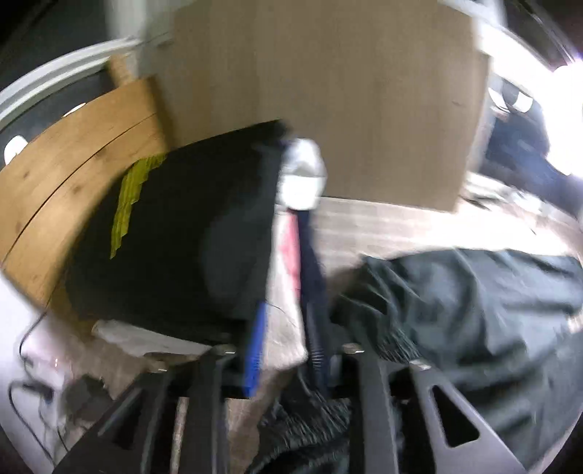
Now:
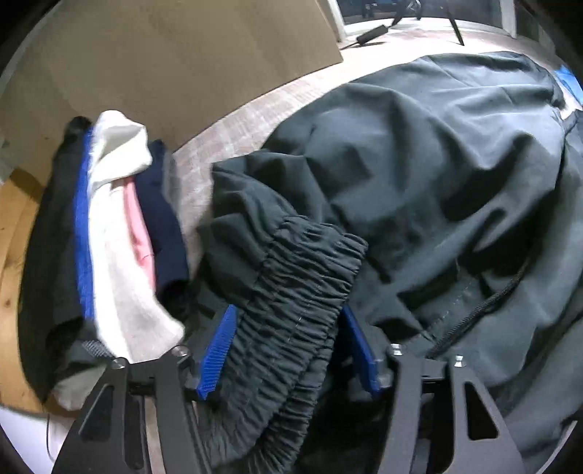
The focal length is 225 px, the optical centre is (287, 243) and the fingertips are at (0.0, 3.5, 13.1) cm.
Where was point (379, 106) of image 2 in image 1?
[463, 282]
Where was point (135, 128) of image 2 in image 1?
[320, 175]
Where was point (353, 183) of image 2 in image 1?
[430, 321]
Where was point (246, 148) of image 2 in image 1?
[374, 247]
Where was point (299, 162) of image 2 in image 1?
[412, 297]
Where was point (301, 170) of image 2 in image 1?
[411, 302]
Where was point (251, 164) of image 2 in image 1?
[386, 276]
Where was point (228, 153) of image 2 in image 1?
[361, 241]
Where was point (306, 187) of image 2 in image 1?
[409, 313]
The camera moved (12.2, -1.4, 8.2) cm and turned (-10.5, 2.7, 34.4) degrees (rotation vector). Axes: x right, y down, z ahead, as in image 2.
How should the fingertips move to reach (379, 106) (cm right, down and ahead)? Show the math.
Match in image 1: (463, 282)
Lens distortion: too large to triangulate
Depth: about 14.9 cm
Right of the camera: about 7.6 cm
Down from the camera: about -11.4 cm
Offset = (right, down, depth) - fingertips = (7.6, -11.4, 14.9) - (0.0, 3.5, 13.1) = (7.6, -14.9, 1.8) cm
Between the fingers? no
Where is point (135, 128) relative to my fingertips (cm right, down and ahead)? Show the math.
Match in image 1: (320, 175)
Lens distortion: too large to triangulate
Depth: about 17.0 cm
Right of the camera: about -15.8 cm
Down from the camera: about -12.0 cm
Offset = (right, down, depth) - fingertips = (-15.8, -12.0, 17.0) - (0.0, 3.5, 13.1) = (-15.8, -15.5, 3.9) cm
Between the fingers? no
